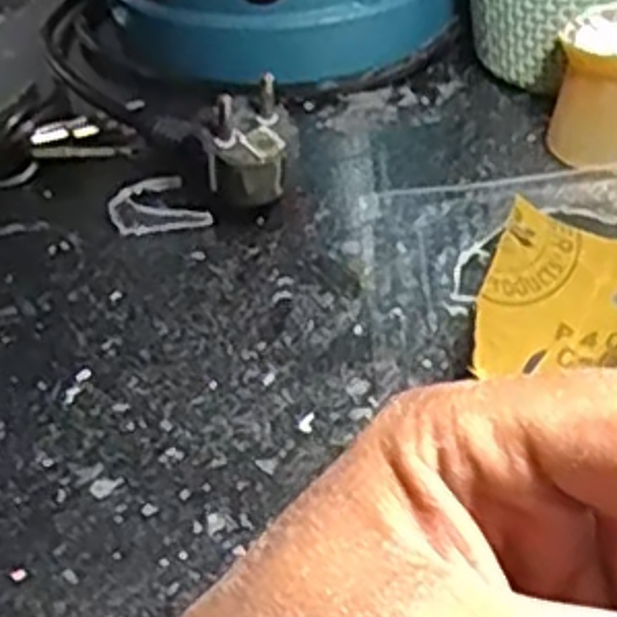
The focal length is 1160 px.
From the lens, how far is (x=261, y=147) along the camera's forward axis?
40.8cm

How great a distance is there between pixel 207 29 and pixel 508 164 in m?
0.142

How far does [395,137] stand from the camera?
46.9cm

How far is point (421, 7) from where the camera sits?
0.493 m

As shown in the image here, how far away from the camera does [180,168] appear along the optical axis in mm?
449

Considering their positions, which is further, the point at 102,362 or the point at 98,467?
the point at 102,362

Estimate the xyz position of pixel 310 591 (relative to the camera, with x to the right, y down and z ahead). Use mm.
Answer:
(0, 38, 156)

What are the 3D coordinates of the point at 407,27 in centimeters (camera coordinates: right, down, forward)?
(4.2, -11.8, 49.4)

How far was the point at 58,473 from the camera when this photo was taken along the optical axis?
336 mm

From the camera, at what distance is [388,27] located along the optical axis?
492 millimetres

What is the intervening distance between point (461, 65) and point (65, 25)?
0.202 m

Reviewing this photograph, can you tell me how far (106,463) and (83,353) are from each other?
5.2cm

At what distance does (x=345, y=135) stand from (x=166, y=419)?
0.176m

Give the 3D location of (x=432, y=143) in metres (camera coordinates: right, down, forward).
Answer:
(0.049, -0.065, 0.459)

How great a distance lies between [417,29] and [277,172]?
12.5cm

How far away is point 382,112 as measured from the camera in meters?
0.482

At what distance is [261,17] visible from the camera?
0.476m

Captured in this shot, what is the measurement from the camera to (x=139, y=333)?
0.384 m

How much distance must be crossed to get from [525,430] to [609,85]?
28.5cm
